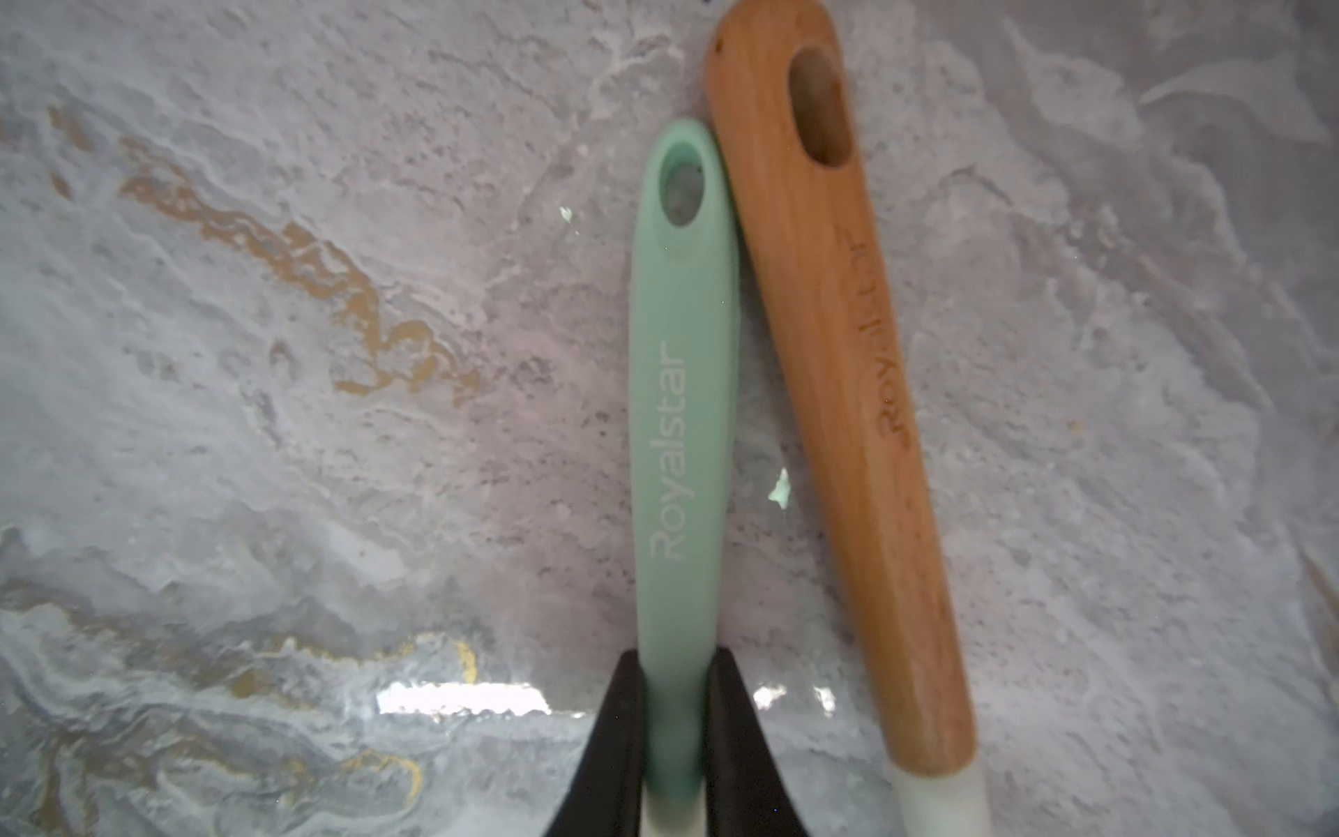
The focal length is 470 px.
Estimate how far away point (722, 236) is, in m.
0.08
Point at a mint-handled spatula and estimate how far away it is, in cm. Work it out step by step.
Position in the image: (685, 245)
Edge pixels: (631, 468), (731, 470)
Size in pixels = √((731 − 631)² + (470 − 468)²) = 100 px
Real size ≈ 1.7 cm
Depth = focal length × real size ÷ size in pixels = 470 × 1.7 ÷ 100 = 8.0 cm
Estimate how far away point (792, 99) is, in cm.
7.4
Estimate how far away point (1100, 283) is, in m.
0.09
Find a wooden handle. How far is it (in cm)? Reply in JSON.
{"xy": [774, 54], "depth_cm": 6.9}
